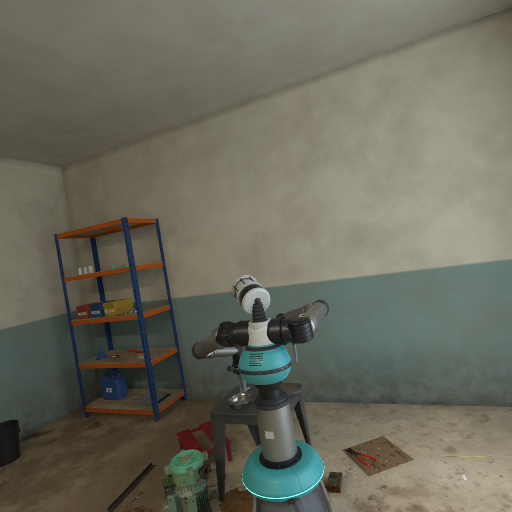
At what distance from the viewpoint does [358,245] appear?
2749 millimetres

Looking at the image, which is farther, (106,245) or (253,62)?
(106,245)

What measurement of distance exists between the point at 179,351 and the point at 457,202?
2.714m

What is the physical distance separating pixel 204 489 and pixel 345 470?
0.813 metres

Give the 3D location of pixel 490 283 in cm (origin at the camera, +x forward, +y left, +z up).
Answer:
(242.2, -159.5, -18.7)

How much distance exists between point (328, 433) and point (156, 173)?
2693 mm

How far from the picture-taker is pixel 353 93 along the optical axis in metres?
2.683

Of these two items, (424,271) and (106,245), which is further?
(106,245)

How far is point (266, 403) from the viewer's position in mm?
1523

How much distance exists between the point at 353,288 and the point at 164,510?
6.178 feet

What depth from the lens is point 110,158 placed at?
3.669 m

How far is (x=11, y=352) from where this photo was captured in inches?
126.67

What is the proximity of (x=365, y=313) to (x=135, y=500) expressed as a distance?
1.961 meters

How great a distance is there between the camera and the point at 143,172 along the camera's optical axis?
138.39 inches

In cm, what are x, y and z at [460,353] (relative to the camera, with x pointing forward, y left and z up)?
(252.4, -145.0, -69.2)

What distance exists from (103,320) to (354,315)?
2224 mm

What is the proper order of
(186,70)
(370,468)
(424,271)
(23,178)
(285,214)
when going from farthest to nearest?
(23,178) > (285,214) > (424,271) > (186,70) > (370,468)

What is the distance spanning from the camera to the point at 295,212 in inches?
115.33

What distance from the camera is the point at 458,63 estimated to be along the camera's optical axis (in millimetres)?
2403

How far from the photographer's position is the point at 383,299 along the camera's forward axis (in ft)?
8.874

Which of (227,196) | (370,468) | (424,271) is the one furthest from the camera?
(227,196)

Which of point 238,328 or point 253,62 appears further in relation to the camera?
point 253,62

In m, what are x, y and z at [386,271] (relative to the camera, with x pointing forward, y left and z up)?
(2.682, -0.983, -0.117)
